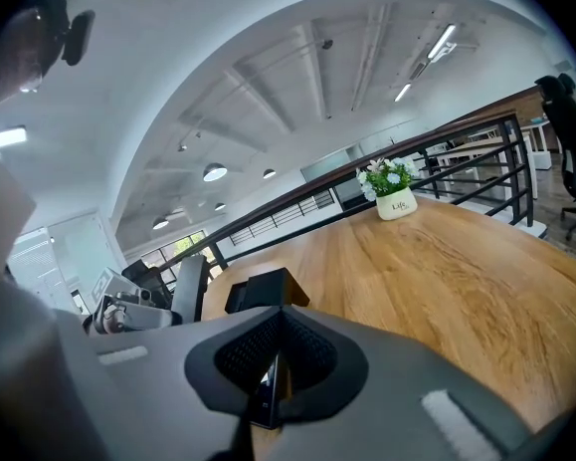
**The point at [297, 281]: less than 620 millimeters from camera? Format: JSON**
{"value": true}

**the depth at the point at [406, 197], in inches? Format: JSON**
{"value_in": 15.3}

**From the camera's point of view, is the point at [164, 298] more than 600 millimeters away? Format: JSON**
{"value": true}

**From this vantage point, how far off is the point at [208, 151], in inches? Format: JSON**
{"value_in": 163.6}

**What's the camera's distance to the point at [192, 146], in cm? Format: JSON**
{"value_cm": 345.6}

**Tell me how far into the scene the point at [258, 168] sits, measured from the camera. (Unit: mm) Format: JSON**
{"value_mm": 6040}

